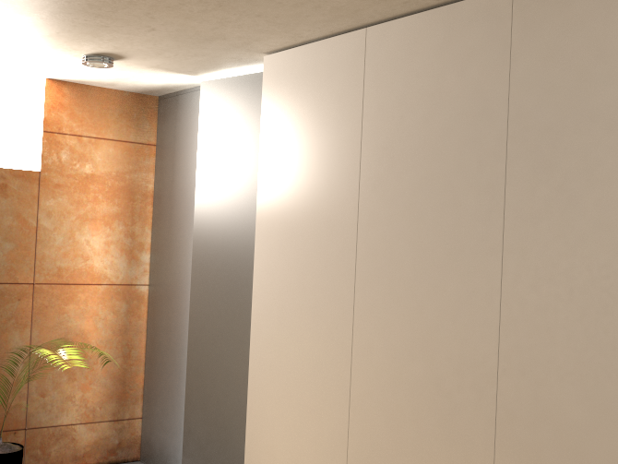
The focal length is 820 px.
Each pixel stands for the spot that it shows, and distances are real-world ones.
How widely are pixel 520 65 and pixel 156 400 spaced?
3525 millimetres

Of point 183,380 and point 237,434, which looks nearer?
point 237,434

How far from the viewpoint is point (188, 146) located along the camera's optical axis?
5.29 meters

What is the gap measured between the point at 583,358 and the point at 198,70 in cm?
291

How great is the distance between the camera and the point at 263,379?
413cm

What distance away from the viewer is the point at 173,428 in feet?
17.3

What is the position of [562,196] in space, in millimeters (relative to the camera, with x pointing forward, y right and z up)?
(2807, 862, 123)

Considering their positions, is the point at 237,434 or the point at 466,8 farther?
the point at 237,434

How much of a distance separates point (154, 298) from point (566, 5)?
3.57 m

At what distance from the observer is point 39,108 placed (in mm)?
5242

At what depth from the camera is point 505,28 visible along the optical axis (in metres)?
3.03

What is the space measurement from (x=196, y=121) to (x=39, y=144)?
102cm

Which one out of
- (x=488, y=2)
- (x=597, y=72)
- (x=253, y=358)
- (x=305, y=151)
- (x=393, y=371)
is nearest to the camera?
(x=597, y=72)

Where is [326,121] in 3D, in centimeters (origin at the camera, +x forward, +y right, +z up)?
(384, 8, 52)

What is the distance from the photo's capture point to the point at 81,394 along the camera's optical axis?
17.6 feet

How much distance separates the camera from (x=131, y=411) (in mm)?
5574

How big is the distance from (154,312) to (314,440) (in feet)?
6.93

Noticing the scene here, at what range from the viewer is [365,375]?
3.54m

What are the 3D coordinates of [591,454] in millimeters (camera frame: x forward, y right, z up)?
(2674, 914, -719)

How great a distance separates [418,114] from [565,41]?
2.34 ft

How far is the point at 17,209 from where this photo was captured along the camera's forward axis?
5.08m

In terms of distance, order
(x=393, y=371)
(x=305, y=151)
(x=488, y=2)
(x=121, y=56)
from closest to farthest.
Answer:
(x=488, y=2)
(x=393, y=371)
(x=305, y=151)
(x=121, y=56)
